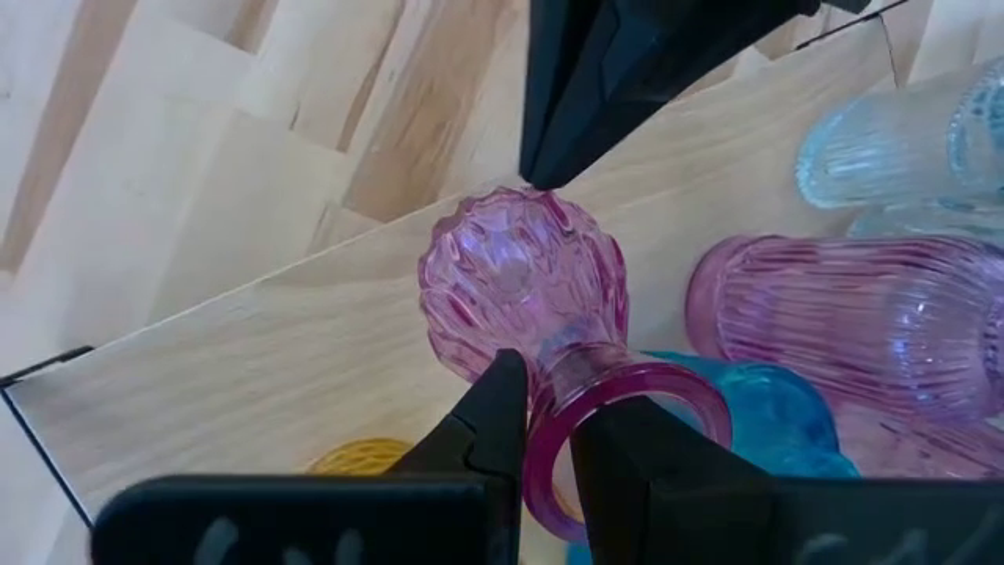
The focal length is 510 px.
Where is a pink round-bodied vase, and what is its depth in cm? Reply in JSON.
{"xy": [873, 313], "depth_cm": 15.9}
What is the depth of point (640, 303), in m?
0.223
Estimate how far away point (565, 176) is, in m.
0.135
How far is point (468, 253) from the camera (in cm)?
12.8
